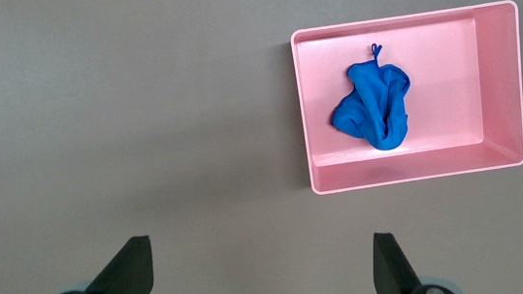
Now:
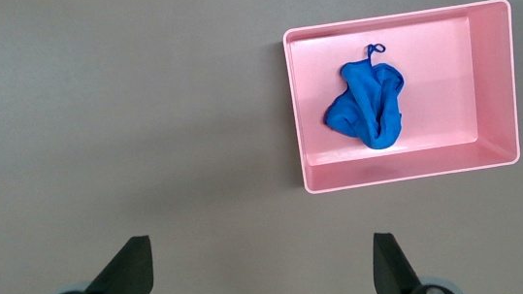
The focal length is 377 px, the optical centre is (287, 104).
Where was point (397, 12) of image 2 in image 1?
[403, 13]
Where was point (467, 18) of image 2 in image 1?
[473, 20]
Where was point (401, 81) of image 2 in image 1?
[407, 83]
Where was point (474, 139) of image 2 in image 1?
[480, 140]
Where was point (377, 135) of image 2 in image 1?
[385, 136]
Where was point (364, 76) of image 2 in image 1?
[370, 77]
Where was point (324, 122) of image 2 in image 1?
[330, 123]
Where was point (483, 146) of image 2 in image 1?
[490, 147]
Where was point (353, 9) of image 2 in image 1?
[360, 10]
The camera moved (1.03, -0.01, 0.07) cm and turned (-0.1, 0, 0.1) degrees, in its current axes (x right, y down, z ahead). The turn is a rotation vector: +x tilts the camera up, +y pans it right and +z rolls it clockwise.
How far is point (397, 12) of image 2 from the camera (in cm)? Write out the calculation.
Match in image 1: (403, 13)
Lens distortion: small
Without the rotation = (403, 13) rotated by (0.1, 0, -0.1) degrees = (403, 12)
Parallax in x = 403 - 397 = 6 px, too small to triangulate
Estimated depth ≈ 61.1 cm
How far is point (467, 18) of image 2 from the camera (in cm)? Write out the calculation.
Match in image 1: (473, 20)
Lens distortion: small
Without the rotation = (473, 20) rotated by (0.1, 0, -0.1) degrees = (473, 19)
Parallax in x = 473 - 467 = 6 px, too small to triangulate
Estimated depth ≈ 61.2 cm
